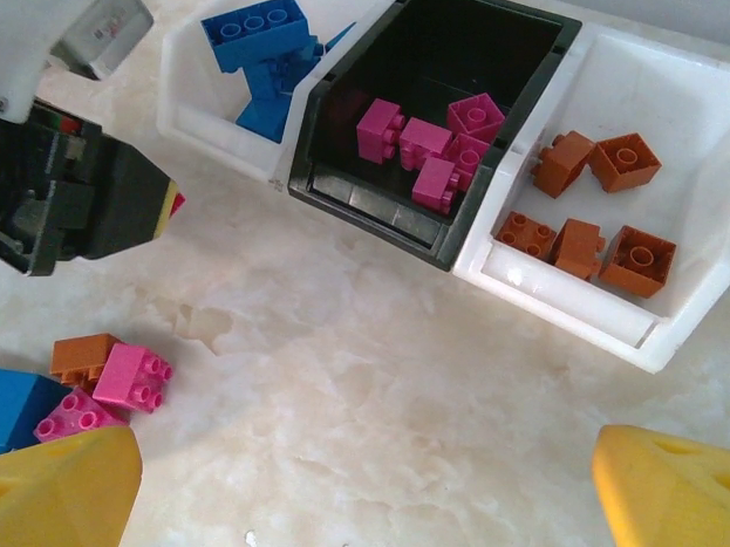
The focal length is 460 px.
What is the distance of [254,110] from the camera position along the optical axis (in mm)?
336

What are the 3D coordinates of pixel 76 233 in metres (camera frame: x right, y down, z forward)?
(-0.140, -0.019, 0.222)

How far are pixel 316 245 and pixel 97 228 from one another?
5.42 inches

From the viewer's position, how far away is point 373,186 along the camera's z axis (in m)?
0.284

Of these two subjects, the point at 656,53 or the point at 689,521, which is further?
the point at 656,53

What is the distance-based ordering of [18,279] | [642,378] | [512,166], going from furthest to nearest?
[18,279] → [642,378] → [512,166]

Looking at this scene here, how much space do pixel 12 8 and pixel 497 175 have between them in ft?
0.708

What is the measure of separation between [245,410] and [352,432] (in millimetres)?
64

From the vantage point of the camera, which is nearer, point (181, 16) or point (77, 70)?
point (77, 70)

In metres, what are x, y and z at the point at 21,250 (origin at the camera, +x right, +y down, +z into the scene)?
(-0.140, -0.010, 0.186)

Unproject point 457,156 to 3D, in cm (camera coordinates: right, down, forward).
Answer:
(6.5, -8.2, 32.4)

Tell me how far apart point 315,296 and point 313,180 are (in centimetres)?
7.5

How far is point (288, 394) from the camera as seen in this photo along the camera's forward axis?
0.271m

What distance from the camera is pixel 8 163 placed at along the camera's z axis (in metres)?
0.182

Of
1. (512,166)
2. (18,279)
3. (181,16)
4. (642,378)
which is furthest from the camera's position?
(181,16)

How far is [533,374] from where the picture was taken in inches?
10.59

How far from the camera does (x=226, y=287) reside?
307mm

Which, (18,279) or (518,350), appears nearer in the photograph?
(518,350)

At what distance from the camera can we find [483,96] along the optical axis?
33.8 cm

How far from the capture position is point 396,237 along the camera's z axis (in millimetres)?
281

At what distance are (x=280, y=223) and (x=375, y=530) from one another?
20.4 cm

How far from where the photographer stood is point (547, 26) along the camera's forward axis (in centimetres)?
29.9

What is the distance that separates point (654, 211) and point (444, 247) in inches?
6.30
